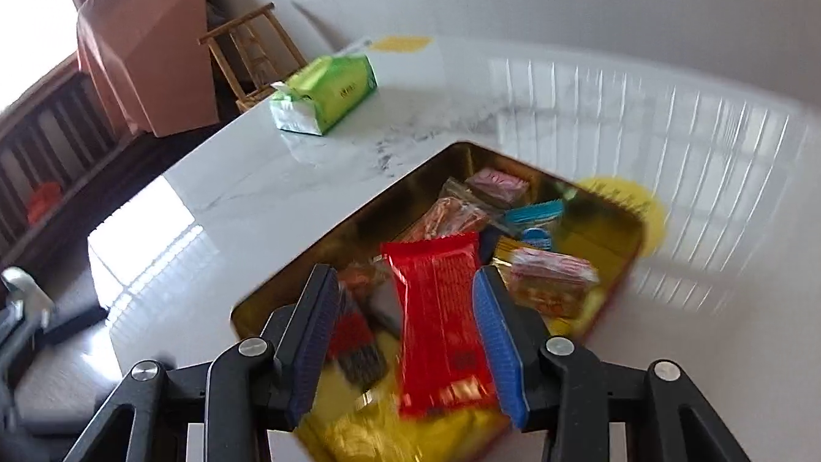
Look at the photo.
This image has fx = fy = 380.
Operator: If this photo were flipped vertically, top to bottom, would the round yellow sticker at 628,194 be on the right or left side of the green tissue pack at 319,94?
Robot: right
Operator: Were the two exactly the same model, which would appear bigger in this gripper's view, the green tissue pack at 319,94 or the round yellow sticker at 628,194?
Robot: the round yellow sticker
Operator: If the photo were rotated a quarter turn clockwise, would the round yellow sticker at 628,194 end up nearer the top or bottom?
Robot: bottom
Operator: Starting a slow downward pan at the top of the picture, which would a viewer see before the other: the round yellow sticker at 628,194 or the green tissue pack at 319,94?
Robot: the green tissue pack
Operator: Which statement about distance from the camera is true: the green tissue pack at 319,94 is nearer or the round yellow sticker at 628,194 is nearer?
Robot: the round yellow sticker is nearer
